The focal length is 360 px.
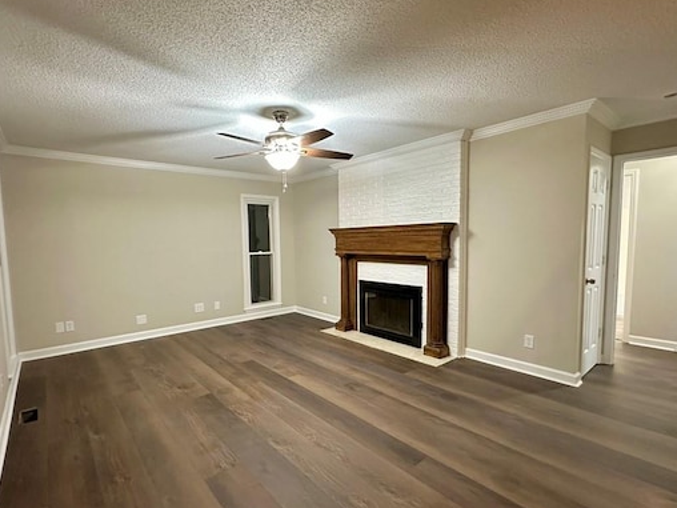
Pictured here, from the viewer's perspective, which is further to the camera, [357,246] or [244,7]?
[357,246]

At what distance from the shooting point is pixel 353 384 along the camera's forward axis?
10.8 ft

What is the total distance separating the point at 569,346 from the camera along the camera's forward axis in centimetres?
333

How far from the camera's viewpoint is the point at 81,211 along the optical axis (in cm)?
418

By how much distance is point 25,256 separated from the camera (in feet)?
12.5

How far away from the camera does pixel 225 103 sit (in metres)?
2.80

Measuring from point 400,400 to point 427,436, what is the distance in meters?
0.53

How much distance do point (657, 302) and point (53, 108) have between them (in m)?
6.38

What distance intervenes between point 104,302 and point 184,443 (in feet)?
9.46

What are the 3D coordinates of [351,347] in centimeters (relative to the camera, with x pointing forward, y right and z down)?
(440, 14, 116)

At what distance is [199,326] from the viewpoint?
5.18 meters

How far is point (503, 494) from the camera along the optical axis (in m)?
1.91

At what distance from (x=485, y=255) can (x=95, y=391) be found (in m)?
4.00

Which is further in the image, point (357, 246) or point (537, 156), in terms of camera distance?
point (357, 246)

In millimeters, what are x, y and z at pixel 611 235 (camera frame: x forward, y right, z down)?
(3785, 2685, -171)

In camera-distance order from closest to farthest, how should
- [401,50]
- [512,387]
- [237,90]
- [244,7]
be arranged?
[244,7]
[401,50]
[237,90]
[512,387]

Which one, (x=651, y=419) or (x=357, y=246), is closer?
(x=651, y=419)

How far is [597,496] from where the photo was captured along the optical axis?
192 cm

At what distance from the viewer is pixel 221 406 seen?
284 centimetres

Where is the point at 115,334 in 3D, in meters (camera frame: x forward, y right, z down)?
(4.43, -2.90, 1.04)

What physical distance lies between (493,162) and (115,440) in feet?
13.3

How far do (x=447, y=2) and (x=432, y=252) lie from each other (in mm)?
2655

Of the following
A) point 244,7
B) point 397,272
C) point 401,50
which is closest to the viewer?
point 244,7
